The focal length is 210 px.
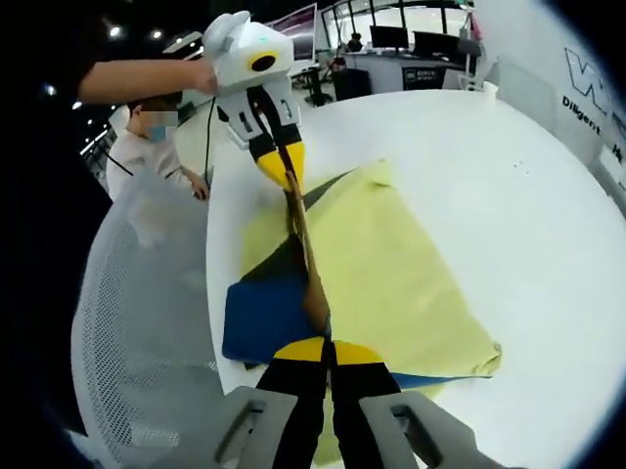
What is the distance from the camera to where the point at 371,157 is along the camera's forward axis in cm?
32.7

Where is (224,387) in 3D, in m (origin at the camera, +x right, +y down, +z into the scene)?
(-0.110, 0.158, 0.167)

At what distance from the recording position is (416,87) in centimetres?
151.6

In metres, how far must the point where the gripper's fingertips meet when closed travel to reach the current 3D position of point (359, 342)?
0.064

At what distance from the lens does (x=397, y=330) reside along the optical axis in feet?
0.575

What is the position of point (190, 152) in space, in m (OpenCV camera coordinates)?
(-2.216, -1.508, 2.643)

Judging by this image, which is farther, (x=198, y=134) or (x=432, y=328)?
(x=198, y=134)

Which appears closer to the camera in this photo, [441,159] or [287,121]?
[287,121]

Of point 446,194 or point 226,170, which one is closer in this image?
point 446,194

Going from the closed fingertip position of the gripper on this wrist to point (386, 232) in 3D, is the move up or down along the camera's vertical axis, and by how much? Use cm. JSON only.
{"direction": "up", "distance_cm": 7.0}

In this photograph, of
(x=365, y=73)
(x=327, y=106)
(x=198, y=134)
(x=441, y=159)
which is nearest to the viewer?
(x=441, y=159)

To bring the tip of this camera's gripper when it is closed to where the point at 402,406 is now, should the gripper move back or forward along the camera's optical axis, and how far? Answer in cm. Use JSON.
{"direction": "back", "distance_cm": 8.1}

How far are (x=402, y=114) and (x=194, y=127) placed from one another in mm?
5257

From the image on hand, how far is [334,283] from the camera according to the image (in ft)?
0.707

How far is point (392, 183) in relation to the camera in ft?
0.931

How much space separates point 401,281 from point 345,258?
2.62 inches

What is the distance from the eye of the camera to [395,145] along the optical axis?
1.117 ft

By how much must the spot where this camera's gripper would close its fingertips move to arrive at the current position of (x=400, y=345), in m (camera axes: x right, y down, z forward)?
(0.059, 0.039, 0.039)

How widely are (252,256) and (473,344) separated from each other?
27.1cm

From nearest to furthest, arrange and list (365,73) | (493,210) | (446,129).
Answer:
(493,210)
(446,129)
(365,73)

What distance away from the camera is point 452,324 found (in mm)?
162

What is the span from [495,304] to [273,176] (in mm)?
275

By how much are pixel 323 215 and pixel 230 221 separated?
0.154 meters

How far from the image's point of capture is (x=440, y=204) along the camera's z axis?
246mm

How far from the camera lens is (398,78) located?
1.465m

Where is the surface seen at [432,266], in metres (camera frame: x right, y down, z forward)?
(0.118, 0.024, 0.203)

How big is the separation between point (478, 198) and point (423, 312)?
19.6 centimetres
